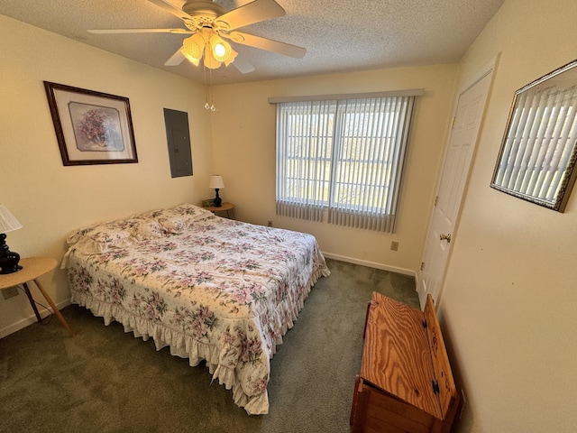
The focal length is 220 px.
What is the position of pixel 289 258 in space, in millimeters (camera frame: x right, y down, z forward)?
(12, 383, 2053)

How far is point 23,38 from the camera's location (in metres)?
1.72

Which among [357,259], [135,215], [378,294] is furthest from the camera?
[357,259]

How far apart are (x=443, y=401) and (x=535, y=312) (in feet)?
2.09

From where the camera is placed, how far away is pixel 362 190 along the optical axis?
113 inches

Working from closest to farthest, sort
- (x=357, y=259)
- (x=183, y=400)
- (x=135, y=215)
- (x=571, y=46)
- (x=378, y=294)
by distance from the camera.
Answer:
1. (x=571, y=46)
2. (x=183, y=400)
3. (x=378, y=294)
4. (x=135, y=215)
5. (x=357, y=259)

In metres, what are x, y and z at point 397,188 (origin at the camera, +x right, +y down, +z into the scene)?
(1.30, -0.33, 2.69)

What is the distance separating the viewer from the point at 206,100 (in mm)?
3432

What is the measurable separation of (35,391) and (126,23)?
8.57 ft

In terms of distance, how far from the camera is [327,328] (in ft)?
6.62

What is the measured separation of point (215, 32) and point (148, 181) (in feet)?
6.74

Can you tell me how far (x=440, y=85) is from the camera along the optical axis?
2344 mm

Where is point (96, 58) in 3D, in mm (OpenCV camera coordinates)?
(-1844, -1516, 2152)

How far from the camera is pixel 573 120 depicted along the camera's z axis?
650 millimetres

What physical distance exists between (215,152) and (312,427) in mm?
3562

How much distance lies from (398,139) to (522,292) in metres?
2.16

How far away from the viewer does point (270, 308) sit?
160cm

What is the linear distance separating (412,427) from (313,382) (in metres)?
0.65

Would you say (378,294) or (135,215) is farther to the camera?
(135,215)

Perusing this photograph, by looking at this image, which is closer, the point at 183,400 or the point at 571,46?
the point at 571,46

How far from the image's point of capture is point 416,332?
1.51 metres

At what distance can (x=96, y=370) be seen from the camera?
1576mm

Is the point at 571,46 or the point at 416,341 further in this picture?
the point at 416,341
